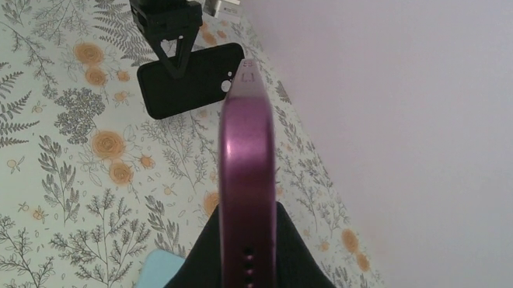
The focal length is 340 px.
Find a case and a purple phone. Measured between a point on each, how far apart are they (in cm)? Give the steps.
Case: pixel (190, 79), depth ≈ 44.9 cm
Purple phone: pixel (246, 164), depth ≈ 6.2 cm
Difference across the image ≈ 8.9 cm
Depth difference = 44.9 − 6.2 = 38.7 cm
Total distance = √(difference across the image² + depth difference²) = √(8.9² + 38.7²) = 39.7 cm
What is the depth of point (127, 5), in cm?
57.8
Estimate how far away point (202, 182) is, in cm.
48.1
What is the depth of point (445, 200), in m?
0.495
